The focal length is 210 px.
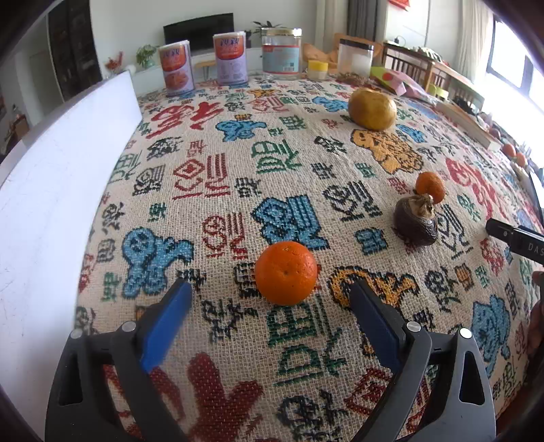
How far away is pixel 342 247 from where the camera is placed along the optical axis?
13.1 cm

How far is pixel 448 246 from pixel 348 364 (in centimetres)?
12.6

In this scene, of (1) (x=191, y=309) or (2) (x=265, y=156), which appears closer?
(1) (x=191, y=309)

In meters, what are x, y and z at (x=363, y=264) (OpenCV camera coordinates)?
(0.060, 0.025, 0.123)

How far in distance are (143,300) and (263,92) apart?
35.7 cm

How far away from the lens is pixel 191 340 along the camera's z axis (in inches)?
3.79

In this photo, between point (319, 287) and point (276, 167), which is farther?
point (276, 167)

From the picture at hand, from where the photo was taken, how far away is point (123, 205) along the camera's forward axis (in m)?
0.158

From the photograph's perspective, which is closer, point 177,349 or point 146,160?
point 177,349

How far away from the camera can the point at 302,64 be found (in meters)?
0.370

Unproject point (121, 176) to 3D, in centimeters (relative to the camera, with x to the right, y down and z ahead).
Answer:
(-16.3, -5.4, 18.5)

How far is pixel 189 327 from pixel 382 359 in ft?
0.322

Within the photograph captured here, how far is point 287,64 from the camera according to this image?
34.3cm

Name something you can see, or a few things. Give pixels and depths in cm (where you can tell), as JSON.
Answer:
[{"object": "smaller mandarin", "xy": [430, 186], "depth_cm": 14.4}, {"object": "dark brown wrinkled fruit", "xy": [414, 222], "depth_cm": 11.7}, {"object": "woven tablecloth", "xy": [288, 150], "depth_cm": 19.8}, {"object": "orange mandarin", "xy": [285, 272], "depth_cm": 9.7}, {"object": "white board", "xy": [61, 191]}, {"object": "big yellow-green round fruit", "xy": [372, 108], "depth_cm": 20.6}]

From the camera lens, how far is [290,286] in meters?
0.096

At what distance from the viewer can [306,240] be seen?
13.5 centimetres

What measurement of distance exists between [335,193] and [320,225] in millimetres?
36

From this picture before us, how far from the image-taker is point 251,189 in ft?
0.540
